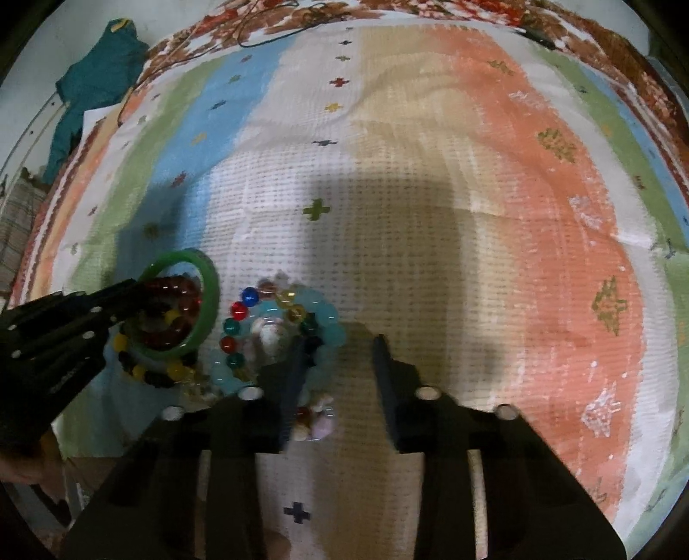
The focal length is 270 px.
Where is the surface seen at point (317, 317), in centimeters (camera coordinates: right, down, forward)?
(-1.3, 1.7, 12.3)

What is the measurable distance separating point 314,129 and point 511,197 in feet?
0.47

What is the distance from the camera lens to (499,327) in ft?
0.37

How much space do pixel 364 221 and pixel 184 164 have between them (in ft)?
0.60

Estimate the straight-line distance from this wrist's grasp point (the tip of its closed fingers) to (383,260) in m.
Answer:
0.05

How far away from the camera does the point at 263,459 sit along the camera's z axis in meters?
0.11

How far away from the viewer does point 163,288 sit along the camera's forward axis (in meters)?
0.15

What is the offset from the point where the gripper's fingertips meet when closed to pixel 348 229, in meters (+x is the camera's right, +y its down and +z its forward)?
(0.001, -0.064, 0.010)

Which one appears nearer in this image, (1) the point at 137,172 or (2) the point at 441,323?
(2) the point at 441,323

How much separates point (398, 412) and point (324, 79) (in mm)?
273

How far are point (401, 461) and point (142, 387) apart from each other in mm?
170

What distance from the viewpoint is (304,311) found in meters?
0.12

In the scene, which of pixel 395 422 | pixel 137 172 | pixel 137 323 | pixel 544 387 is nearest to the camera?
pixel 395 422

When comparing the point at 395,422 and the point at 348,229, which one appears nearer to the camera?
the point at 395,422

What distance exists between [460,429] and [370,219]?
0.359ft

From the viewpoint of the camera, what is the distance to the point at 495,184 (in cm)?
13.5

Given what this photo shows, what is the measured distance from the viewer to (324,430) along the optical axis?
10.9cm

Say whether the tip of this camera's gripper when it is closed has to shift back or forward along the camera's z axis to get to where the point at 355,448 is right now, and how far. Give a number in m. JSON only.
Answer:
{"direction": "back", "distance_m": 0.024}

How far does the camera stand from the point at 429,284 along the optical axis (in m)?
0.12

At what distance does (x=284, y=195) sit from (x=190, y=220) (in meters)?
0.08

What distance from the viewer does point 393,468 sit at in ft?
0.32

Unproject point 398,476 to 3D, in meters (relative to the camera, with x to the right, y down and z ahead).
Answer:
(0.026, 0.091, 0.097)

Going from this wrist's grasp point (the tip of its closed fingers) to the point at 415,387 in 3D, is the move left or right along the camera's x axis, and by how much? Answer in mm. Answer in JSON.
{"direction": "right", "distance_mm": 23}

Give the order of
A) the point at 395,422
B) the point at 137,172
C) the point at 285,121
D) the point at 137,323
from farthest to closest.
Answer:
the point at 137,172 → the point at 285,121 → the point at 137,323 → the point at 395,422

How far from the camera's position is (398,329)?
4.73 inches

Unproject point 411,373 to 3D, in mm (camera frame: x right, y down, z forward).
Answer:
(24, 33, 88)

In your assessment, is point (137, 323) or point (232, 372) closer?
point (232, 372)
